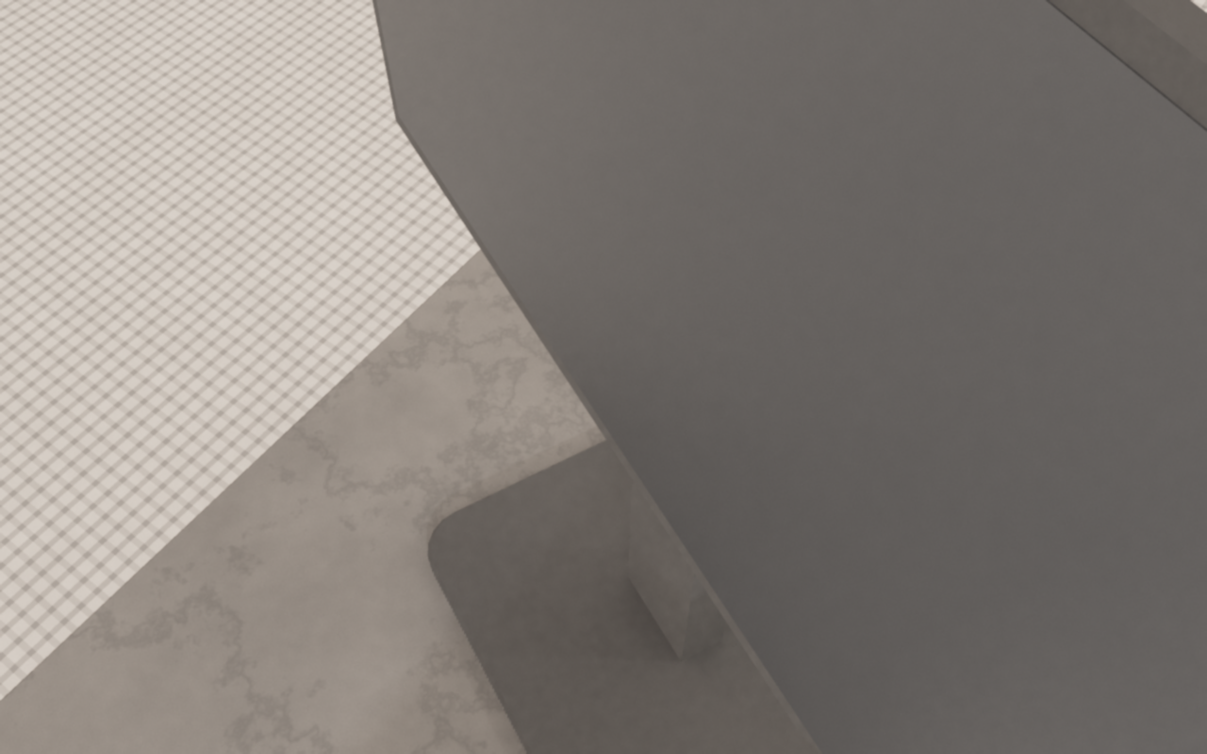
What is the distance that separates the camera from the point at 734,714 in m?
0.58

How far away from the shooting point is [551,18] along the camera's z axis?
0.37m

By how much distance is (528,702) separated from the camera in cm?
58.6

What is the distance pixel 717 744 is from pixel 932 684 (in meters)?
0.28

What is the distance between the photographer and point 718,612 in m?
0.57

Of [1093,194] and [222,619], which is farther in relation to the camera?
[222,619]

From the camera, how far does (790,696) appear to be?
1.409 feet

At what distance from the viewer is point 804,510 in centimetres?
34.6

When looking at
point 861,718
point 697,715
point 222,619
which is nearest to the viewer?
point 861,718

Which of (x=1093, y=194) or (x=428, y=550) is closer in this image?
(x=1093, y=194)

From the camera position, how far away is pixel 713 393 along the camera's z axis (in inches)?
14.71

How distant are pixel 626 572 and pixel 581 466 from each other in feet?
0.23

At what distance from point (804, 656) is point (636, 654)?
0.701 ft

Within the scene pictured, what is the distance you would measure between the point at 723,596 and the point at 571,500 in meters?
0.21

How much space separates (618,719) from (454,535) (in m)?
0.14

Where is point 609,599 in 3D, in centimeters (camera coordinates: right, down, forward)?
(0.3, 11.9, 61.7)

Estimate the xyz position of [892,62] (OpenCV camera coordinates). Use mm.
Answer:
(55, -60, 220)

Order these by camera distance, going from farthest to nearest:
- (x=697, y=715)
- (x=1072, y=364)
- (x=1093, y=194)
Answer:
(x=697, y=715), (x=1072, y=364), (x=1093, y=194)

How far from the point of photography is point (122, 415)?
4.745ft

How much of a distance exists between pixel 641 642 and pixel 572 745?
6.4cm

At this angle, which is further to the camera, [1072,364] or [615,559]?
[615,559]

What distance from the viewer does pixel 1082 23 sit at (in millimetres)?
175

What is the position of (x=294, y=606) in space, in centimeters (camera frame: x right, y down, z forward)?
(-16.7, 12.4, 62.6)
